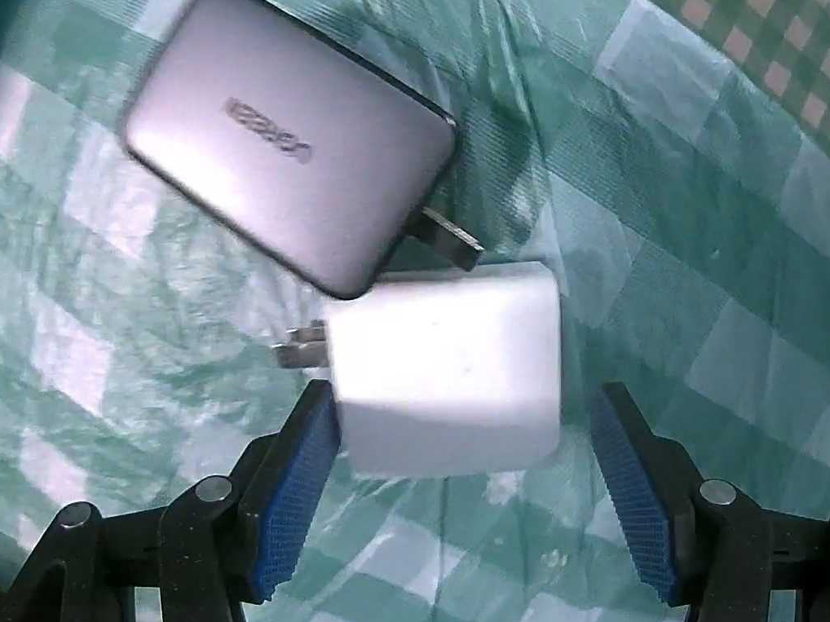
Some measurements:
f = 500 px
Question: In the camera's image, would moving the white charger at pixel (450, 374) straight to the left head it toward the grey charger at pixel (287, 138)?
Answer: yes

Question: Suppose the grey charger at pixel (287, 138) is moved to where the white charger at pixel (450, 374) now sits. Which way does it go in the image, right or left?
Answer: right

